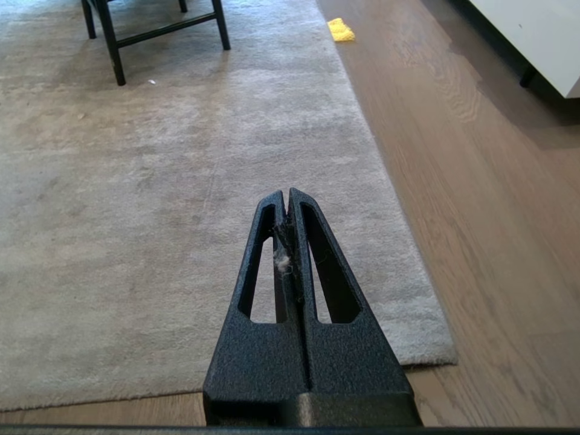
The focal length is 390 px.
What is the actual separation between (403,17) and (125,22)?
1094 mm

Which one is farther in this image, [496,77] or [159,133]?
[496,77]

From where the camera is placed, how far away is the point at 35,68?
1294mm

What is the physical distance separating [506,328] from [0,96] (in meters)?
1.549

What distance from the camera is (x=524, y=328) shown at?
0.785 m

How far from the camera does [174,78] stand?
1268 millimetres

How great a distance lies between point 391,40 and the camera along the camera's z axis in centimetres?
145.6

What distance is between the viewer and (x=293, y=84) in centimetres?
126.3

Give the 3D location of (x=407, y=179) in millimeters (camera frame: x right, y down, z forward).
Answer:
(292, -94, 1021)

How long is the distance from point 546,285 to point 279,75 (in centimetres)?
93.8

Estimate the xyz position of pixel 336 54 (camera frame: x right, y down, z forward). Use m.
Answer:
(0.157, -0.565, 1.383)

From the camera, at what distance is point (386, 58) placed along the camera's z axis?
1379mm

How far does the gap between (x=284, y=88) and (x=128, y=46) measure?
24.24 inches

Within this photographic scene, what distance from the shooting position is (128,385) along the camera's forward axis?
0.677 m

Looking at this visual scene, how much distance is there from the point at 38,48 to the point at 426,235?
150.0 cm

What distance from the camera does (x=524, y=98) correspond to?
125.6 cm

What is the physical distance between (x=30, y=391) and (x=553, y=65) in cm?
143.5

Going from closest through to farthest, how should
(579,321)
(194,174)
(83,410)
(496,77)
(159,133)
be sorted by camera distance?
(83,410)
(579,321)
(194,174)
(159,133)
(496,77)

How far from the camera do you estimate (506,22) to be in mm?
1256

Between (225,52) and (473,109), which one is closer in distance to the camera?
(473,109)

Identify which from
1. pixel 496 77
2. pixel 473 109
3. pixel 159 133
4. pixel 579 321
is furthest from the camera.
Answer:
pixel 496 77

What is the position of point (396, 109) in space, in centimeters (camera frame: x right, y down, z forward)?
(31.2, -32.0, 120.1)
